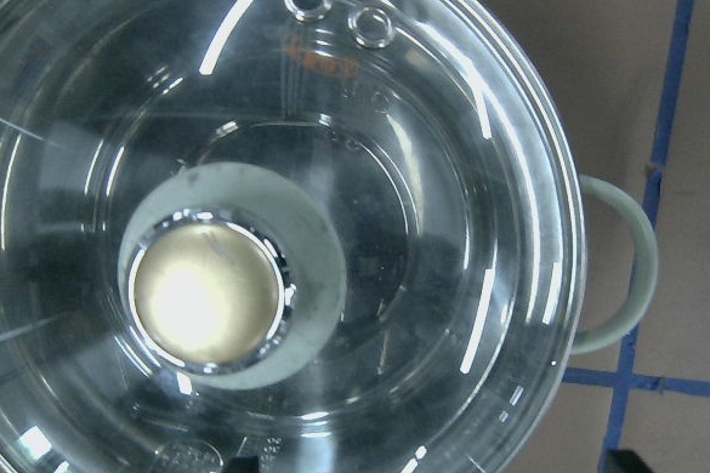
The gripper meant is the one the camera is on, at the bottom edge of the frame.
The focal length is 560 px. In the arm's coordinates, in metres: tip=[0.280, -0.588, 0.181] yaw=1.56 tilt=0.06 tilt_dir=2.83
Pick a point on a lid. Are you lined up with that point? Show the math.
Lid: at (290, 243)
Going straight down, the gripper lands at: (406, 363)
Error right in the picture: about -0.039 m
Error up in the picture: about 0.064 m
Picture right, in the arm's axes = (cos(yaw), sin(yaw)) = (cos(1.56), sin(1.56)) = (0.011, 1.000)
Picture up, in the arm's axes = (-sin(yaw), cos(yaw)) = (-1.000, 0.011)
Move = error right * picture right + error up * picture up = -0.039 * (0.011, 1.000) + 0.064 * (-1.000, 0.011) = (-0.064, -0.038) m
New position = tip + move = (0.280, -0.588) + (-0.064, -0.038) = (0.216, -0.626) m
Length of the move = sqrt((-0.064)^2 + (-0.038)^2) = 0.074 m
Lined up (within 0.02 m)? 0.074 >= 0.02, so no
